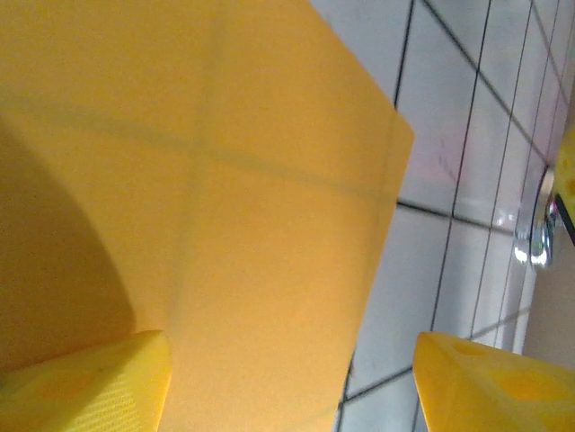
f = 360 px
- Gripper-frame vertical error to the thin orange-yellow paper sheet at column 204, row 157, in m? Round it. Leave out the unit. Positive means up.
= 0.04
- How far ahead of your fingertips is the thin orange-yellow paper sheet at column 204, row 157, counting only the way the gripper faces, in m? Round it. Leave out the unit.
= 0.03
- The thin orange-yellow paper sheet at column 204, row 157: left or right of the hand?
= left
